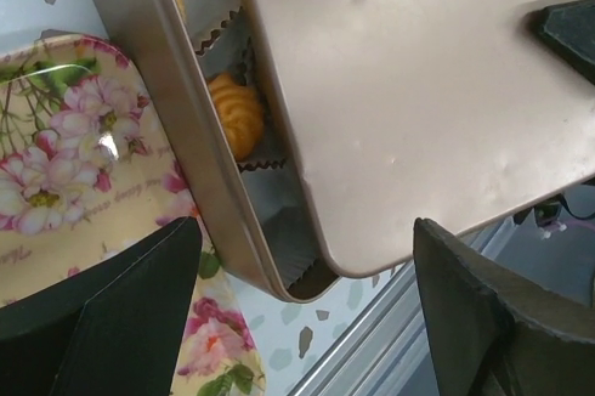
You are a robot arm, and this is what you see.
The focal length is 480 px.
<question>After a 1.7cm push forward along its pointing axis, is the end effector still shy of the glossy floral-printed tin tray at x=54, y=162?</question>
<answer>Yes.</answer>
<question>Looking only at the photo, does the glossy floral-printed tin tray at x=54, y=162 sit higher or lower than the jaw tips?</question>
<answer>Higher.</answer>
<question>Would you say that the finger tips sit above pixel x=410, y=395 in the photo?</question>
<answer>Yes.</answer>
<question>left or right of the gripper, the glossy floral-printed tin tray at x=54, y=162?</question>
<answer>Left.</answer>
